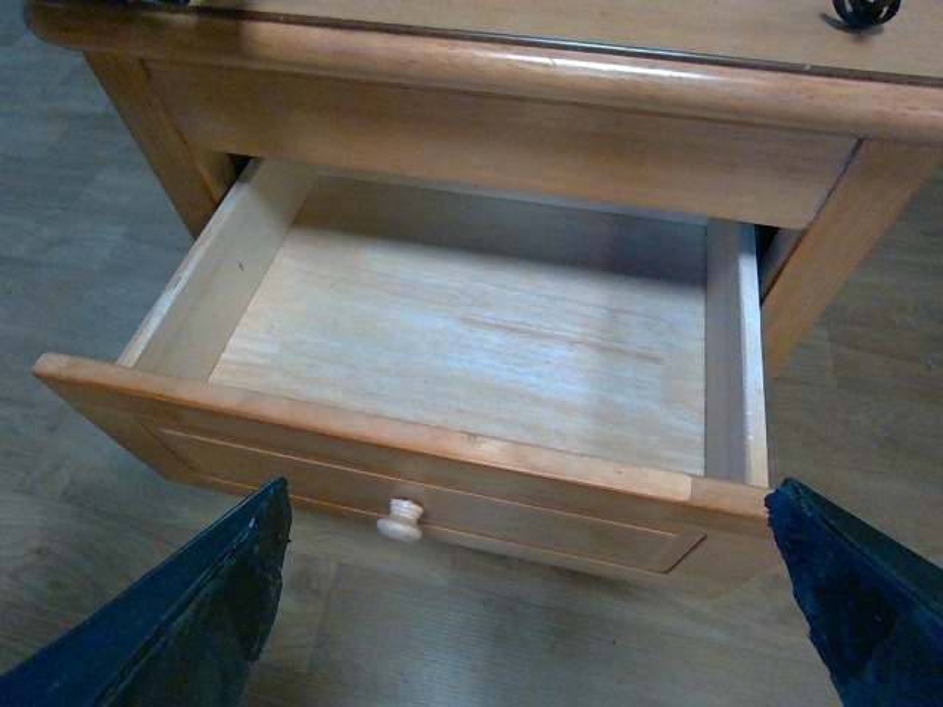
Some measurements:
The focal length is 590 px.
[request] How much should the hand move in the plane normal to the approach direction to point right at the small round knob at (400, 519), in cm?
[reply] 4.6 cm to the left, 15.3 cm down
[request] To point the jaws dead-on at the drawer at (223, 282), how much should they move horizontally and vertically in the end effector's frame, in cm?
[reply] 17.6 cm to the left, 8.1 cm down
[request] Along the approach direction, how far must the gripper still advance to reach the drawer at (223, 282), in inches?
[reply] 11.4 in
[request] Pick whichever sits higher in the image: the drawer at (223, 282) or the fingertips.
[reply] the drawer at (223, 282)
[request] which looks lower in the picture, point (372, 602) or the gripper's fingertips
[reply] point (372, 602)
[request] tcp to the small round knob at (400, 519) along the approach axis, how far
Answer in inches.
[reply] 5.7 in
